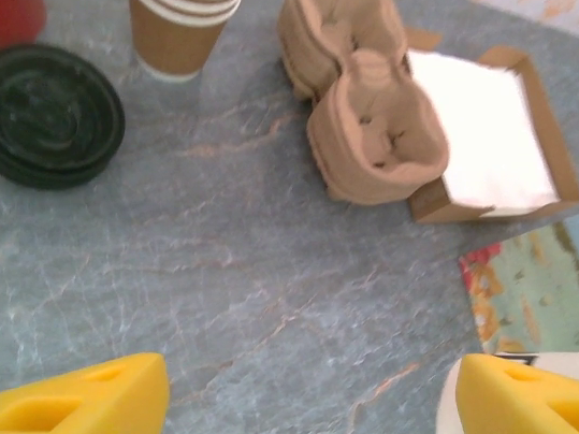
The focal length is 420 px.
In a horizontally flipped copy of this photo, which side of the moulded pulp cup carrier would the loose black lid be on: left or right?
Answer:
right
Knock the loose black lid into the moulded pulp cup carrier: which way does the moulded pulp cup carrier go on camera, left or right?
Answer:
right
